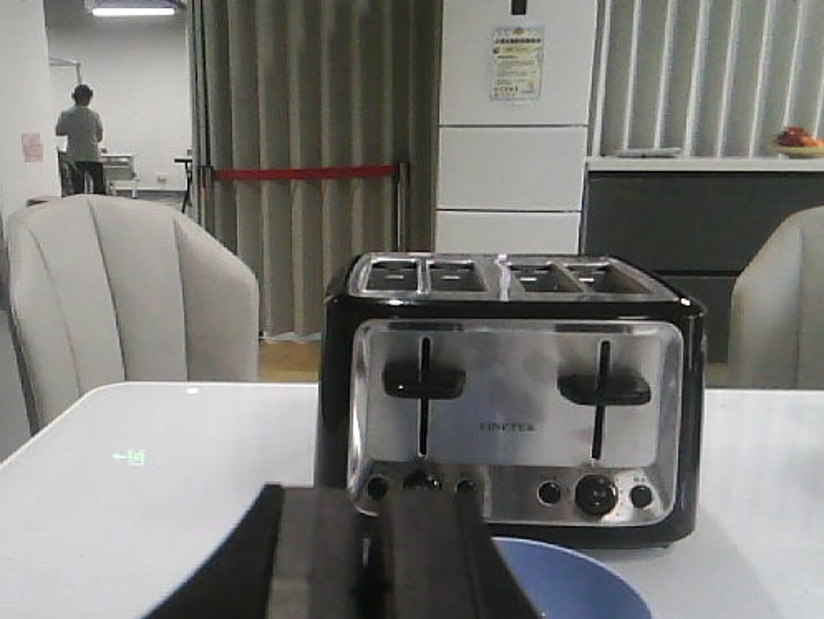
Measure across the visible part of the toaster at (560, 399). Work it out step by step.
Actual size ≈ 24.9 cm
Edge pixels: (321, 385), (700, 408)
Size in pixels = √((700 - 321)² + (408 - 385)²) = 380 px
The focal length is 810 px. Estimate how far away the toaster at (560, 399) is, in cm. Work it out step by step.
Distance = focal length × actual size / size in pixels = 810 × 24.9 / 380 = 53.1 cm
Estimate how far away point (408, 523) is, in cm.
10.3
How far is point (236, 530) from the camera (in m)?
0.100
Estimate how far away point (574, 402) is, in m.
0.519
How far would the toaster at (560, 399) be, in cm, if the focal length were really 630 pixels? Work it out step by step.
Distance = focal length × actual size / size in pixels = 630 × 24.9 / 380 = 41.3 cm
